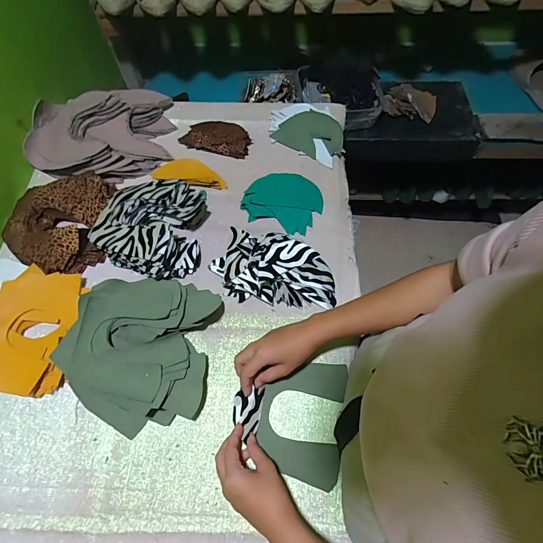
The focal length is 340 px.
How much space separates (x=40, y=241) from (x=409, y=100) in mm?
903

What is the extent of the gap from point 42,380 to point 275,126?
60.8 centimetres

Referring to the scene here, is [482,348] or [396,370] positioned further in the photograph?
[396,370]

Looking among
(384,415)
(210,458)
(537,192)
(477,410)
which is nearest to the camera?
(477,410)

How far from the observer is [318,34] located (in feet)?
3.316

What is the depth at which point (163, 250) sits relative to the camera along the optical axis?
0.537 m

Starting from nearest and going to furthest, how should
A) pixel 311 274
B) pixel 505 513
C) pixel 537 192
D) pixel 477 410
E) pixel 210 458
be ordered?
1. pixel 505 513
2. pixel 477 410
3. pixel 210 458
4. pixel 311 274
5. pixel 537 192

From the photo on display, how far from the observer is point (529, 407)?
185mm

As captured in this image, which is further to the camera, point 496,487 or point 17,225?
point 17,225

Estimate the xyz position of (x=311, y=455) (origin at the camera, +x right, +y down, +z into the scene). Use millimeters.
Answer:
(53, 242, 445)

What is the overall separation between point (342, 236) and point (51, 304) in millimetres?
494

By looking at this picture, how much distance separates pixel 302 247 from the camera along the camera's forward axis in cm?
54.3

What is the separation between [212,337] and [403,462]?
0.347 metres

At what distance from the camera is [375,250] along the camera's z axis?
59.21 inches

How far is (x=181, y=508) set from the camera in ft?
1.405

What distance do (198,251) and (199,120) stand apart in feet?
1.036

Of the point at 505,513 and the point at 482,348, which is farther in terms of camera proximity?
the point at 482,348

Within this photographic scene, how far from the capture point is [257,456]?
42.3 cm

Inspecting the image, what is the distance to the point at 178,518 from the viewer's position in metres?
0.424

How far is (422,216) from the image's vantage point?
1.498 m

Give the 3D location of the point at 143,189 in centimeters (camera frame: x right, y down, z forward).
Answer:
(-22.2, -14.3, 58.5)

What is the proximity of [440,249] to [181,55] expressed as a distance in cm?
123.1

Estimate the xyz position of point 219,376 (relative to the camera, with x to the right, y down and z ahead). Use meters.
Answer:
(-0.077, 0.155, 0.500)
